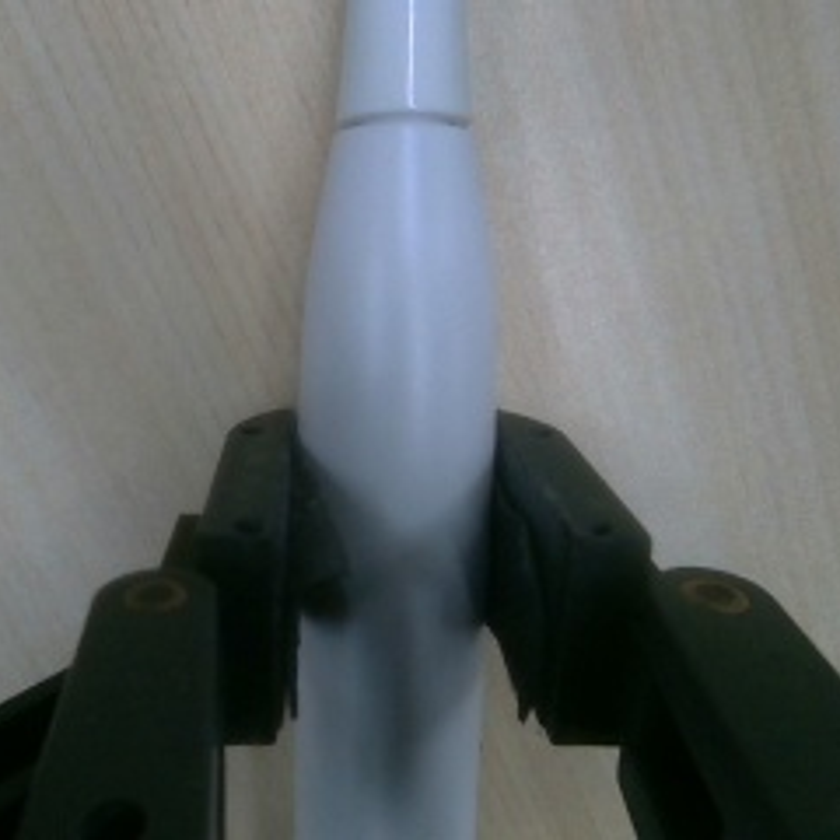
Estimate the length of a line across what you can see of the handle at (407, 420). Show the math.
Physical span ≈ 2.2 cm
Edge pixels: (299, 419), (495, 421)
Span in the image = √((495 − 299)² + (421 − 419)²) = 196 px
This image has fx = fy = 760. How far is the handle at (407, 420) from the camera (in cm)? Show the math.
Distance from the camera = focal length × physical span ÷ span in the image = 760 × 2.2 ÷ 196 = 8.5 cm
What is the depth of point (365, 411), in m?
0.08
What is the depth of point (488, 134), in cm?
10.4
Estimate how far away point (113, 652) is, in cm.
6.1
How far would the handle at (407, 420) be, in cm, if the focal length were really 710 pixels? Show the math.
Distance from the camera = focal length × physical span ÷ span in the image = 710 × 2.2 ÷ 196 = 8.0 cm
